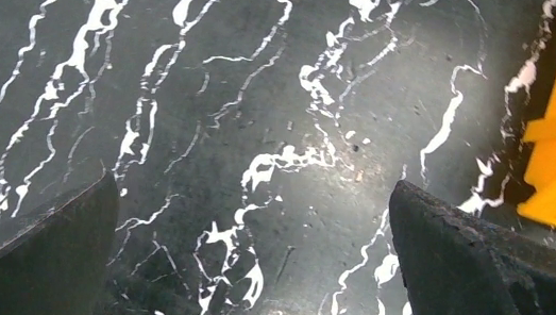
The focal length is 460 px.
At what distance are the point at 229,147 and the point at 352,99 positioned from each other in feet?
0.297

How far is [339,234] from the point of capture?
311 mm

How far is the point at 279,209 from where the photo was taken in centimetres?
31.1

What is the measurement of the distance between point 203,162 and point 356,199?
106mm

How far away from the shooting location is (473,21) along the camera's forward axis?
1.062ft

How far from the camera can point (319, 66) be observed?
31.8 cm

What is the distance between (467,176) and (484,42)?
0.311 feet

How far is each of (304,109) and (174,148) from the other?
93 millimetres

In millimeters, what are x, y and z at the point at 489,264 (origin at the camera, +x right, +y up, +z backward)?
(40, -20, -89)

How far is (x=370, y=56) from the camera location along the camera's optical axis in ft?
1.049

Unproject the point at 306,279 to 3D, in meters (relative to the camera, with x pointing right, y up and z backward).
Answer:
(0.019, -0.080, -0.309)

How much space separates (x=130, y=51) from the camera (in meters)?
0.314

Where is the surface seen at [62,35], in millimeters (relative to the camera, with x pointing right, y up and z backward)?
(-153, 86, -314)

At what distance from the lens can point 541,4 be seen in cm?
32.6

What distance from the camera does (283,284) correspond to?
30.8 cm

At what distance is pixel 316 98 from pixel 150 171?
124 millimetres

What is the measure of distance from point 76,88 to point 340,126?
185 millimetres

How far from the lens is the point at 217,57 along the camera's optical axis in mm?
316
